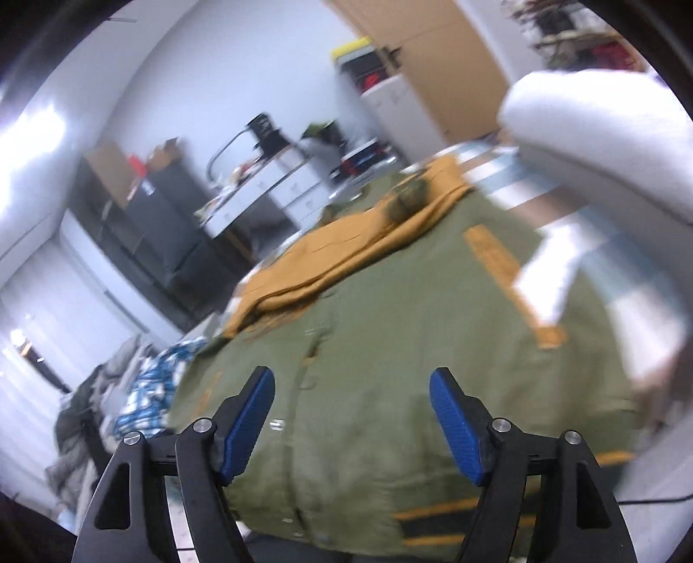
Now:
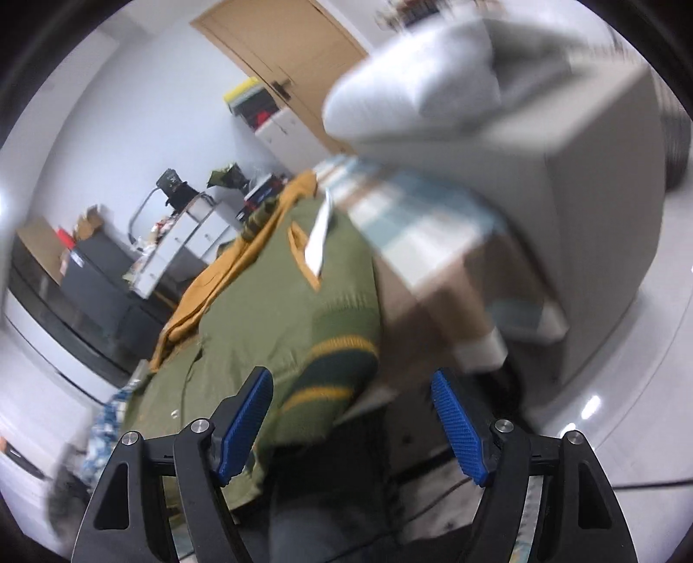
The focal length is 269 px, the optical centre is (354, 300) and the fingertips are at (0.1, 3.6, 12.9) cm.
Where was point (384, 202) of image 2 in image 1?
[585, 243]
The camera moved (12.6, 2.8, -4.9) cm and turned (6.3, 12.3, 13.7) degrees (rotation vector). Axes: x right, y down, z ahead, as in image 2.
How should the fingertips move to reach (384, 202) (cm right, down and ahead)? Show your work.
Match in image 1: (585, 243)
Lens distortion: too large to triangulate
Depth by eye ~ 27.7 cm
Right of the camera ~ 3.3 cm
Down from the camera ~ -10.7 cm
Offset = (right, down, depth) - fingertips = (3.3, -10.7, 27.7) - (0.1, 3.6, 12.9) = (3.2, -14.3, 14.8) cm
Between the fingers? no
